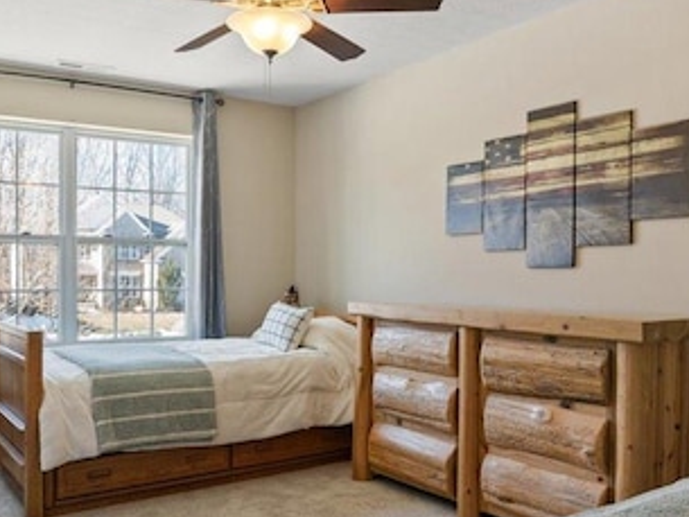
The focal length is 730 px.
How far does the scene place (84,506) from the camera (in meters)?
3.52

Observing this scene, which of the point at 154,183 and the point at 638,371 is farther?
the point at 154,183

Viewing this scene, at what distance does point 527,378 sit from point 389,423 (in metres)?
1.05

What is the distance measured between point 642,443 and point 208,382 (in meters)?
2.22

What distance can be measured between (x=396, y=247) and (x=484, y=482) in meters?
1.90

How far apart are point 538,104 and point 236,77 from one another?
2.25 meters

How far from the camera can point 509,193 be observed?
3.89 m

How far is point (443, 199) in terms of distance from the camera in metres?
4.37

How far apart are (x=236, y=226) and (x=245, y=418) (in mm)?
2087

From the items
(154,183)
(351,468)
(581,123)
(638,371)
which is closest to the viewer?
(638,371)

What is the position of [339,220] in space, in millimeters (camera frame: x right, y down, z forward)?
(-27, -269, 5388)

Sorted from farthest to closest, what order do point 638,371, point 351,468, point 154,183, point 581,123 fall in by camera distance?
1. point 154,183
2. point 351,468
3. point 581,123
4. point 638,371

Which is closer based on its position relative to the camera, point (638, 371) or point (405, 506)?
point (638, 371)

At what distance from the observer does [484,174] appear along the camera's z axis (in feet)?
13.3

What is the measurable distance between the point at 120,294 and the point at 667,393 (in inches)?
153

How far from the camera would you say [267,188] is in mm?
5868

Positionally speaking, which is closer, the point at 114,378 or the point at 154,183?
the point at 114,378

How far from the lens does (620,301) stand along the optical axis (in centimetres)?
333

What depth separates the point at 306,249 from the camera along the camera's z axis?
5.81m

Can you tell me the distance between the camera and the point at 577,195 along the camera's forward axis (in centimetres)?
353

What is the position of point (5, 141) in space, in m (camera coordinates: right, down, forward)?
(-2.25, -0.77, 5.06)

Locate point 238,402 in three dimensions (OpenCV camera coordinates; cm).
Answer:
(-57, 79, 397)

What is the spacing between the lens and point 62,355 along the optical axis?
4250 millimetres
